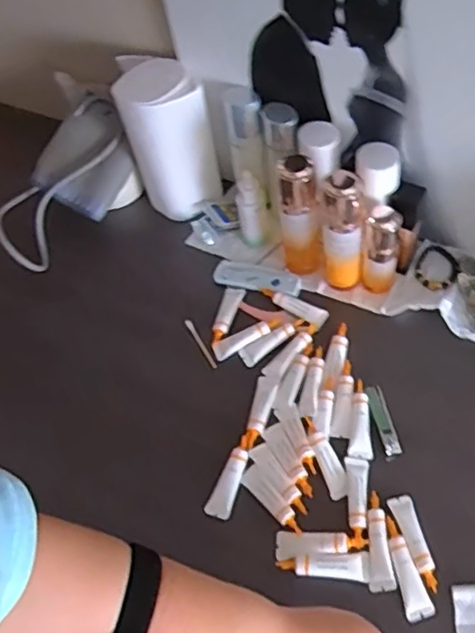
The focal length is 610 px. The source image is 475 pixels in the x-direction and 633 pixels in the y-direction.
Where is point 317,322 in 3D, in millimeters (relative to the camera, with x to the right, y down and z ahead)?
(97, 4, 710)

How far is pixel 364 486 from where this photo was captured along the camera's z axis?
0.592 m

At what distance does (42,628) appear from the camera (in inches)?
15.24

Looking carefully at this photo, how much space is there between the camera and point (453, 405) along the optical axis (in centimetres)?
63.8

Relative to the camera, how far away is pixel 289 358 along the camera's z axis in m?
0.677

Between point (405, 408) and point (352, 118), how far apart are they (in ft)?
1.066

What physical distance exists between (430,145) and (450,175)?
4.2 cm

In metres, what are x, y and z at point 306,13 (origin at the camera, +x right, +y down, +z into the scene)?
(0.069, -0.300, 0.574)

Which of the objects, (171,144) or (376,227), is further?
(171,144)

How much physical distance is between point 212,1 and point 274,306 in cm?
34.6

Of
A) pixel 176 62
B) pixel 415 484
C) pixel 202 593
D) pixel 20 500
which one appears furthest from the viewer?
pixel 176 62

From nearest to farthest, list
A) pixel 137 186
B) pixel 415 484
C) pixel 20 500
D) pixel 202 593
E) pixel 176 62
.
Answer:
1. pixel 20 500
2. pixel 202 593
3. pixel 415 484
4. pixel 176 62
5. pixel 137 186

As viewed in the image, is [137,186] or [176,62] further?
[137,186]

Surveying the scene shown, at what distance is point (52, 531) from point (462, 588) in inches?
13.67

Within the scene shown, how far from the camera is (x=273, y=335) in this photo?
27.46 inches

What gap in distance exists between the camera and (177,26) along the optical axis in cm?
70.1

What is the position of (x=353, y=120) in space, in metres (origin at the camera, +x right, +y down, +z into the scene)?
(0.131, -0.222, 0.659)

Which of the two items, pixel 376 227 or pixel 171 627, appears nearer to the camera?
pixel 171 627

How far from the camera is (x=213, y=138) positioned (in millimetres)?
768

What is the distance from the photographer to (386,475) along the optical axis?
1.964 feet

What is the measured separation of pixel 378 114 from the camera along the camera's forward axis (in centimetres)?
63.3

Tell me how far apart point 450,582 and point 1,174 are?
89.1 cm

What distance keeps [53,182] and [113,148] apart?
0.092 m
